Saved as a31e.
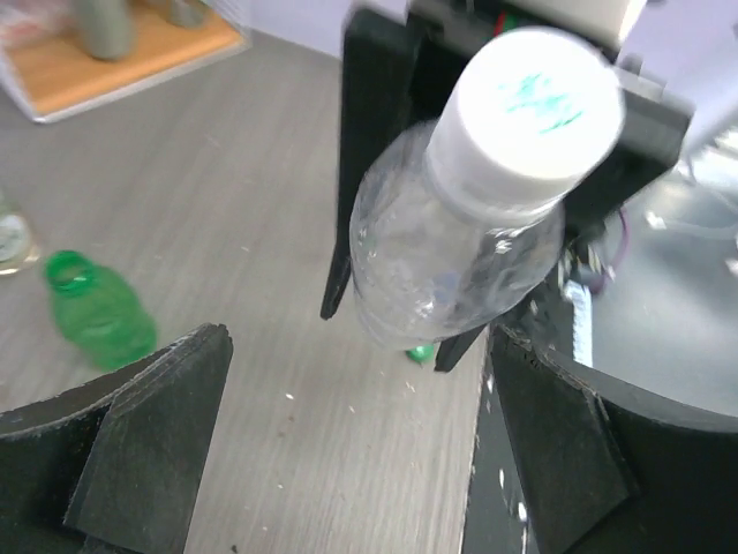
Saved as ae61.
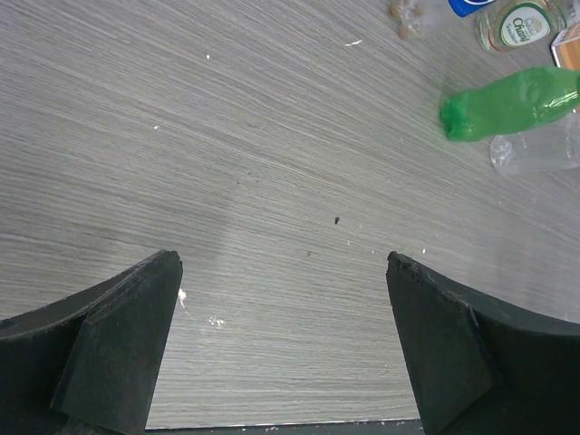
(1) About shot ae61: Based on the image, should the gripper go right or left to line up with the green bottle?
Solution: Right
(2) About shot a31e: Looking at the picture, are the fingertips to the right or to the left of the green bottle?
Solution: Right
